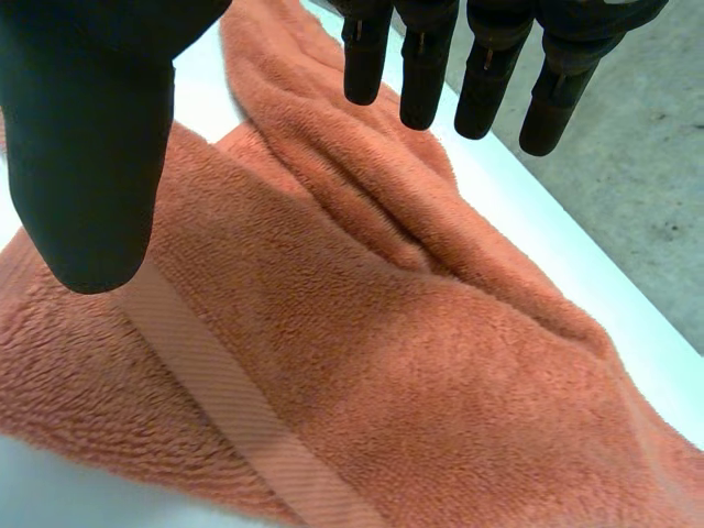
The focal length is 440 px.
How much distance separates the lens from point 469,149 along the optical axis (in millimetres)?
562

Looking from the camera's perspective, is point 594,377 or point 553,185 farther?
point 553,185

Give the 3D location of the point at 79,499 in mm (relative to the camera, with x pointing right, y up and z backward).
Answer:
(-74, -66, -118)

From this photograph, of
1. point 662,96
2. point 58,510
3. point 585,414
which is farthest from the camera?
point 662,96

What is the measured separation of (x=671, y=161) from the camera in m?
0.517

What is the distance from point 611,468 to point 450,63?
64.5 centimetres

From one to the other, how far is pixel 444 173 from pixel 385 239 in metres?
0.127

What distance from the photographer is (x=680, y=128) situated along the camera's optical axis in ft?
1.662

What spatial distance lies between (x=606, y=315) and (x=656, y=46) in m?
0.328

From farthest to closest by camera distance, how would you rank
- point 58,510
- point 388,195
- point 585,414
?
point 388,195, point 585,414, point 58,510

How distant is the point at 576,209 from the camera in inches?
23.30

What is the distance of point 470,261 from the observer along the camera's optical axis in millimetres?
219

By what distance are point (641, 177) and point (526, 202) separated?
0.480ft

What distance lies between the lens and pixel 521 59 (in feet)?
1.993

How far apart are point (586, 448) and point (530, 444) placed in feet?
0.090

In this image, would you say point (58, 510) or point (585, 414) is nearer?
point (58, 510)

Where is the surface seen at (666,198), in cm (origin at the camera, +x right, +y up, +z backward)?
(38.9, 7.6, -52.5)

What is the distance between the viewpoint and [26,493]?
116mm

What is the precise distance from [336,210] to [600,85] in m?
0.506

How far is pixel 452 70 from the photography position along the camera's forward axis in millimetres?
677

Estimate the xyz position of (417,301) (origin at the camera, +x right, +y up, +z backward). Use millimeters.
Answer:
(30, -18, -187)

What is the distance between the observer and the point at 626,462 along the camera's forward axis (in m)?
0.172

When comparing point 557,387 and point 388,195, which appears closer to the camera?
point 557,387
